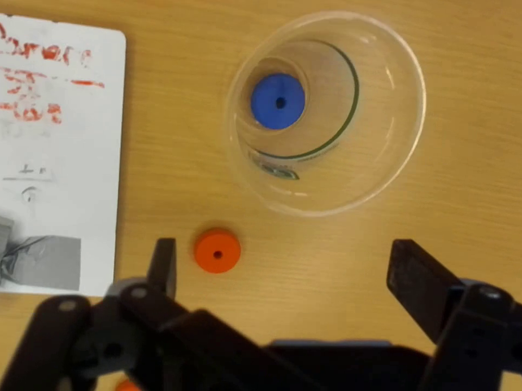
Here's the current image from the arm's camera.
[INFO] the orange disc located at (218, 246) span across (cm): 4
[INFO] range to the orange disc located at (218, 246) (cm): 31
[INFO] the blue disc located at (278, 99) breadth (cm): 4
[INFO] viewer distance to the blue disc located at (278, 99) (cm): 27
